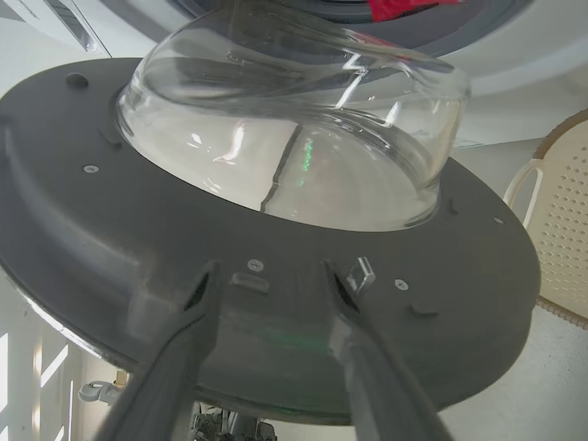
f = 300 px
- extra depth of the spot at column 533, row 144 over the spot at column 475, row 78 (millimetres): 209
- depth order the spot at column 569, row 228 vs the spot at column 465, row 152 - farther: spot at column 465, row 152
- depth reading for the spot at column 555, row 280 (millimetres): 374
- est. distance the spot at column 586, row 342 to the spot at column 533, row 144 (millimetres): 338
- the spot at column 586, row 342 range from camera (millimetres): 450
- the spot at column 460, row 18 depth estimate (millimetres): 328
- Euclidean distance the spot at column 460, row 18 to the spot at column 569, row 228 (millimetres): 272
